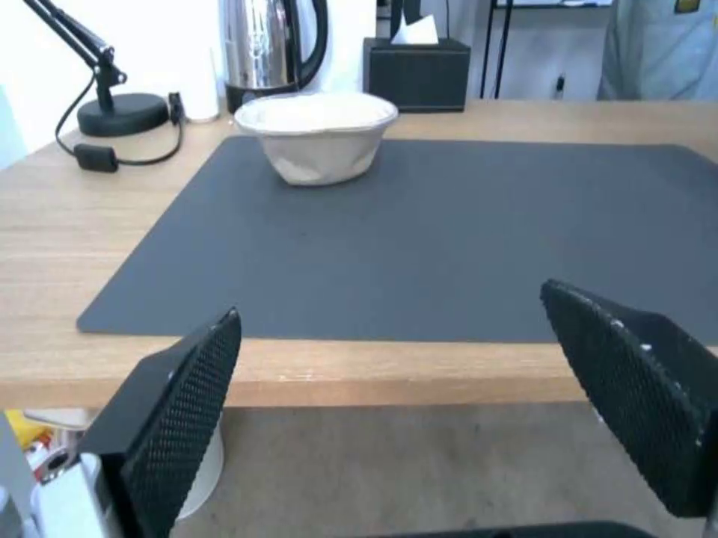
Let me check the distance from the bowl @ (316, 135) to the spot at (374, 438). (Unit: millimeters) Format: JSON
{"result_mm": 859}
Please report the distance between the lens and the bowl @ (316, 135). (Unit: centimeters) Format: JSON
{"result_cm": 41.0}
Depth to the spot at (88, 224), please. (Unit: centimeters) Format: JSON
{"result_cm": 38.5}
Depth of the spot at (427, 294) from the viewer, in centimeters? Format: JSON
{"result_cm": 30.7}
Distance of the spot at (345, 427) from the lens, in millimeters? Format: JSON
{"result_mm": 1127}
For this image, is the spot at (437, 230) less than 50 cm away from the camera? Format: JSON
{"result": true}
